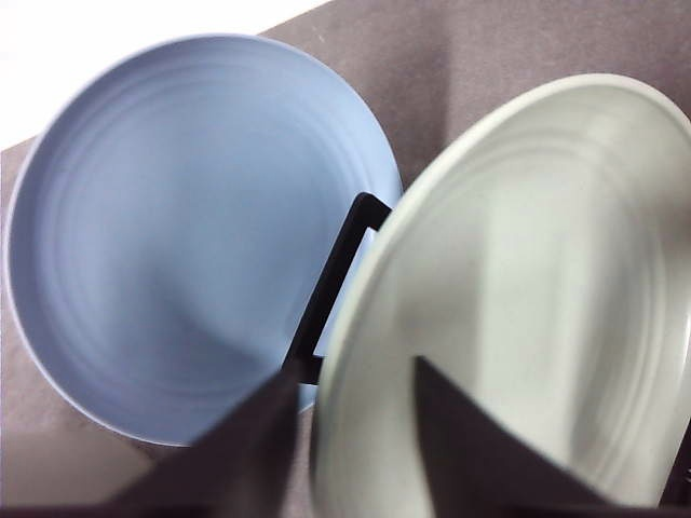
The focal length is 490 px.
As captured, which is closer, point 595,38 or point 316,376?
point 316,376

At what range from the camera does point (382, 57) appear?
367 millimetres

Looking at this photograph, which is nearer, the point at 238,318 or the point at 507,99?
the point at 238,318

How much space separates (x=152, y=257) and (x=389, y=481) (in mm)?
158

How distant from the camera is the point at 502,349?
0.166 meters

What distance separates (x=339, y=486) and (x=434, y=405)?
0.037m

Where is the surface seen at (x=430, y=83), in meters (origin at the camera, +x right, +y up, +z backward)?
(0.052, 0.121, -0.341)

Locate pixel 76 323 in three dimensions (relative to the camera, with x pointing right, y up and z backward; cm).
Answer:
(-12.0, -2.8, -21.2)

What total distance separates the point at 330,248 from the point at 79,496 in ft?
0.764

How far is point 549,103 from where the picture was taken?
5.25 inches

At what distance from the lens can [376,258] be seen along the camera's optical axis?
4.20 inches

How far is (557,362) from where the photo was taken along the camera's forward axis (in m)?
0.185

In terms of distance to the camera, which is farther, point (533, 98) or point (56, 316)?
point (56, 316)

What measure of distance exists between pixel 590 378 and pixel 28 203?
0.230m

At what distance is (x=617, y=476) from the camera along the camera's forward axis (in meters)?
0.197

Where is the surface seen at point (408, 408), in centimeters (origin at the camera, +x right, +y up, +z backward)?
(1.5, -4.3, -13.9)

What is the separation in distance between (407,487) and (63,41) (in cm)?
52.0

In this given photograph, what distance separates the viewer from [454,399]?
0.321ft

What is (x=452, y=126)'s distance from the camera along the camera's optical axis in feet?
1.061

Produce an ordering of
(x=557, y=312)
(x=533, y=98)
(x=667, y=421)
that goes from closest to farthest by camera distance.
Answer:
(x=533, y=98), (x=557, y=312), (x=667, y=421)

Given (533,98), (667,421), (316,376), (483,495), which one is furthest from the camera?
(316,376)

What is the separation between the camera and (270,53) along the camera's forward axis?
229 millimetres

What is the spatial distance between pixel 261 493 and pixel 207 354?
0.608 feet
